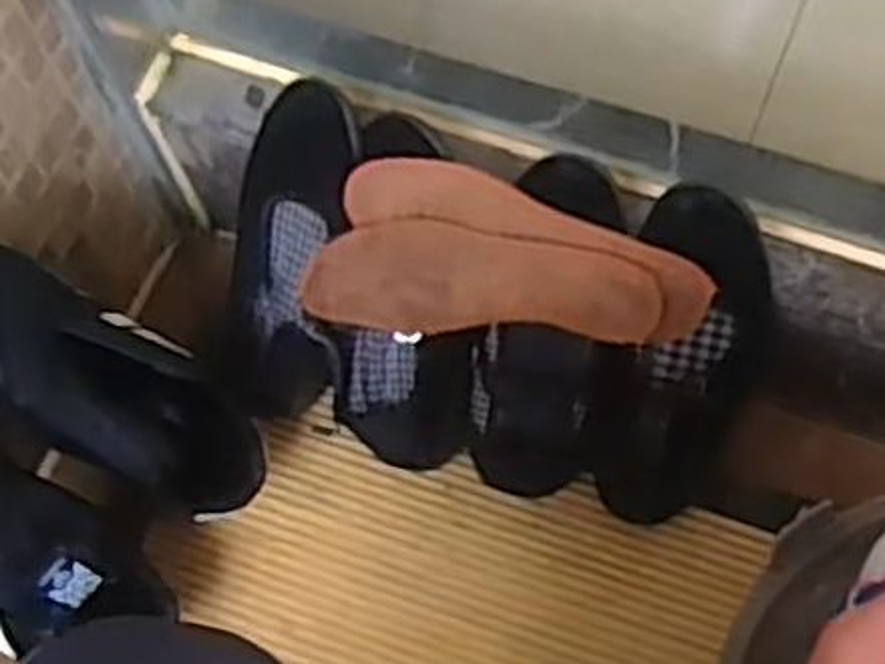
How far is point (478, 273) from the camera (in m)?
0.811
